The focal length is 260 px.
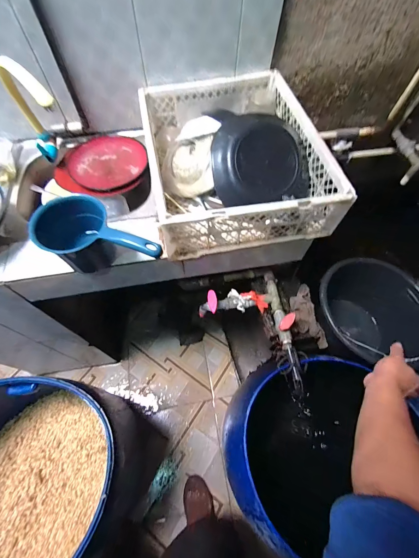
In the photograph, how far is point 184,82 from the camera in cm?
73.6

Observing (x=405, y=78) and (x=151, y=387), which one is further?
(x=151, y=387)

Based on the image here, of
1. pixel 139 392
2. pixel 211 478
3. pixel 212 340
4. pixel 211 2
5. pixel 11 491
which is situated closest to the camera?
pixel 211 2

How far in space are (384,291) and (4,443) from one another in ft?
4.694

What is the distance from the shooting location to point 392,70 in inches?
32.07

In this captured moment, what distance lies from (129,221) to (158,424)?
3.290 ft

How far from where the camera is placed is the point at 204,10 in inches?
23.76

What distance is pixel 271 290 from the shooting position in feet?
2.409

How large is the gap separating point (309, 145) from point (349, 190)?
18.7cm

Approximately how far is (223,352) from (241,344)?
0.103 meters

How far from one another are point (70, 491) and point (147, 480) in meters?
0.300

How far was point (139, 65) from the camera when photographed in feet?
2.237

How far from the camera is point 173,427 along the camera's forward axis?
1229 millimetres

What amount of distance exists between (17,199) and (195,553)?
1.095 meters

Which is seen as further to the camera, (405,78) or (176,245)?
(405,78)

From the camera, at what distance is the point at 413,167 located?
0.953 metres

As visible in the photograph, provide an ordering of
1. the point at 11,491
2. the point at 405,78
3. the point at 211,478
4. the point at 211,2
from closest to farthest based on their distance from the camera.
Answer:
1. the point at 211,2
2. the point at 405,78
3. the point at 11,491
4. the point at 211,478

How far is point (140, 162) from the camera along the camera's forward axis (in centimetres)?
76.7

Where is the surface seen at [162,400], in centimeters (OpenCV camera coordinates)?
(-23.0, 59.8, 129.0)

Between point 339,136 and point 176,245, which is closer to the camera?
point 176,245

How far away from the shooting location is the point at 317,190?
638mm

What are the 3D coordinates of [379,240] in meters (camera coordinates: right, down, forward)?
(1.019, -0.232, 1.575)

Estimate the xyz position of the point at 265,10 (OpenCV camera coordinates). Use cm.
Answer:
(13.9, -66.3, 64.8)
